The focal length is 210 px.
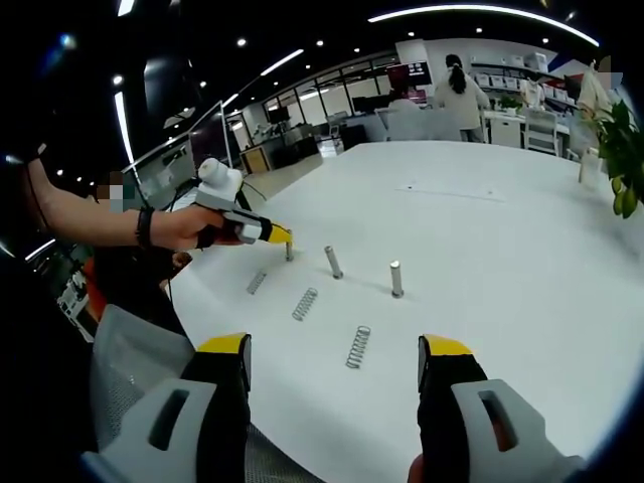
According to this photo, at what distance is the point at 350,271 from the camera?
13.53 inches

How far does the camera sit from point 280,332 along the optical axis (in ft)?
0.922

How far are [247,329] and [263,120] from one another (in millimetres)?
6264

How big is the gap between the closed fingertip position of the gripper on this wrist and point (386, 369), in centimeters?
12.1

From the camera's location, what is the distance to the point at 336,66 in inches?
168.57

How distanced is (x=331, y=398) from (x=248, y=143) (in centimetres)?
607.0

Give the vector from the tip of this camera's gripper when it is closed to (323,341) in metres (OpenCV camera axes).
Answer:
(-0.013, 0.060, 0.128)

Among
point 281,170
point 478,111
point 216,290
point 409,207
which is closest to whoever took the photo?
point 216,290

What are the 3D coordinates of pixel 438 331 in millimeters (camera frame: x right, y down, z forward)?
(128, 102, 216)

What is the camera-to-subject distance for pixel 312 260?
0.397 m

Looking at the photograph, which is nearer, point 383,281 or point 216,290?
point 383,281

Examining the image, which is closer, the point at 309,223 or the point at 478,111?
the point at 309,223

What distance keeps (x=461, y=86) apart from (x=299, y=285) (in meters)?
2.444

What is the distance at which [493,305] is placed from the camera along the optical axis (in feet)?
0.690

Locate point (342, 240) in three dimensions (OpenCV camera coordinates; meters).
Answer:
(0.023, -0.010, 0.418)

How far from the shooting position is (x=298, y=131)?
482.2 cm

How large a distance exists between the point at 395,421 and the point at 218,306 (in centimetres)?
35.3

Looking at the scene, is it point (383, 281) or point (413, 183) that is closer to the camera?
point (383, 281)

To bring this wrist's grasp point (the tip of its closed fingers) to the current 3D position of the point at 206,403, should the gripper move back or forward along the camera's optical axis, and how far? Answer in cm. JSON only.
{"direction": "back", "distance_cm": 8.0}

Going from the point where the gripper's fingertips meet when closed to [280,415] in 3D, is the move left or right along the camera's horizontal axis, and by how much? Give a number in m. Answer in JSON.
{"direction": "left", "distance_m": 0.061}

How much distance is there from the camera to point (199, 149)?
62.9 cm

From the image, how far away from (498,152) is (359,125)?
13.675ft

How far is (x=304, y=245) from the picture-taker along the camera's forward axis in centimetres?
44.4

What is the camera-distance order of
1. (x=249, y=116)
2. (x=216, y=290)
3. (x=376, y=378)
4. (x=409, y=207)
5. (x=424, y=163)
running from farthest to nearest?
(x=249, y=116)
(x=424, y=163)
(x=409, y=207)
(x=216, y=290)
(x=376, y=378)

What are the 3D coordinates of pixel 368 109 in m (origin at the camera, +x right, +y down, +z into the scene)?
(0.942, -3.383, 4.443)

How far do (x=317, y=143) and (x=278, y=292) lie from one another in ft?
17.775

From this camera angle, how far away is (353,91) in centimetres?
464.2
